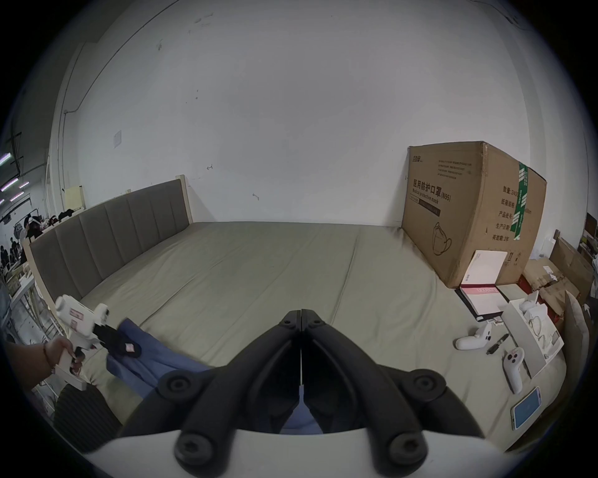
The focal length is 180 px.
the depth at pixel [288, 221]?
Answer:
1.129m
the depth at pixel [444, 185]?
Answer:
0.520m
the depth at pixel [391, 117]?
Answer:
0.761m
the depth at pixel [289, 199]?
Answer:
1.076m
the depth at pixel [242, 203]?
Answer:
1.137m
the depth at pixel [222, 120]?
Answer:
0.915m
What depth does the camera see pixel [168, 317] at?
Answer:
0.388m
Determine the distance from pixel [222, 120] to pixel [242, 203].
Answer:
0.588m
